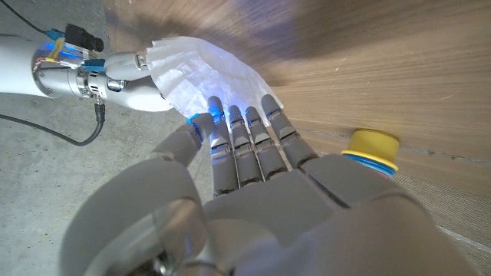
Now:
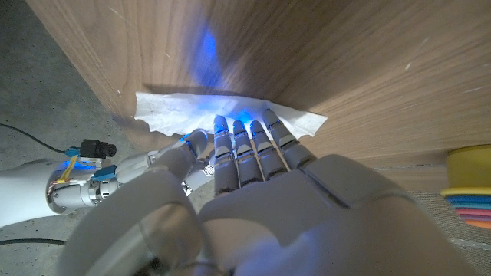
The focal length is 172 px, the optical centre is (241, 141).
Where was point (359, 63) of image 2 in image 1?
[313, 57]
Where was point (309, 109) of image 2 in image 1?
[281, 74]
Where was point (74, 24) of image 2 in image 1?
out of view
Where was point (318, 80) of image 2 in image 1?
[290, 58]
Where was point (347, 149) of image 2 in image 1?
[300, 111]
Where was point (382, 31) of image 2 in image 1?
[325, 46]
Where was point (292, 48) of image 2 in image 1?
[279, 33]
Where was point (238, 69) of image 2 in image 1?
[242, 30]
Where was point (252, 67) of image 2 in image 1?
[251, 33]
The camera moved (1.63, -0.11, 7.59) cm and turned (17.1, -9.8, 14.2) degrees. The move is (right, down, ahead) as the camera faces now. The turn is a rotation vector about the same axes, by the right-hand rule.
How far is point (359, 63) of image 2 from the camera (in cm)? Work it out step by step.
Match in image 1: (313, 57)
Lens distortion: small, but non-square pixels can throw off triangulation
Depth ≈ 10.8 cm
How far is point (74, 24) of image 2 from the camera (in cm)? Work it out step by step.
Match in image 1: out of view, so can't triangulate
Depth ≈ 12.0 cm
